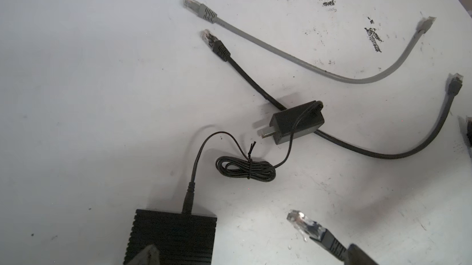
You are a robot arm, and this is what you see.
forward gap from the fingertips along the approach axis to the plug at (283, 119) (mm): 126
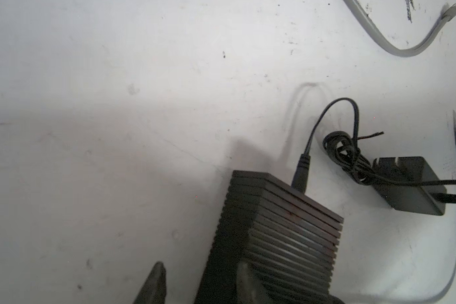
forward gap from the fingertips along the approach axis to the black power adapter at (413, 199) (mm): 85
